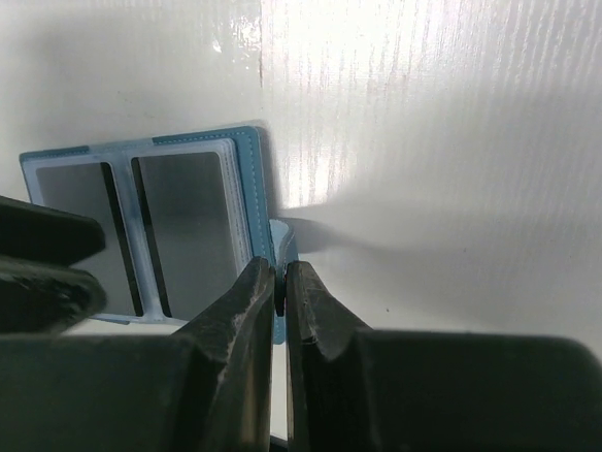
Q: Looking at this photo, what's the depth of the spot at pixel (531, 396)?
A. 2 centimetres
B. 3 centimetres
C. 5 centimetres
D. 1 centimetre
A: B. 3 centimetres
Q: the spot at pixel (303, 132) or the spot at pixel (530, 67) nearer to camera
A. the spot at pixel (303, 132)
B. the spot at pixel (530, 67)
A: B. the spot at pixel (530, 67)
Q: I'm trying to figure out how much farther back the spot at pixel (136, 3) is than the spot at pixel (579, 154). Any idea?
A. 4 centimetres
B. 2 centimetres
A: A. 4 centimetres
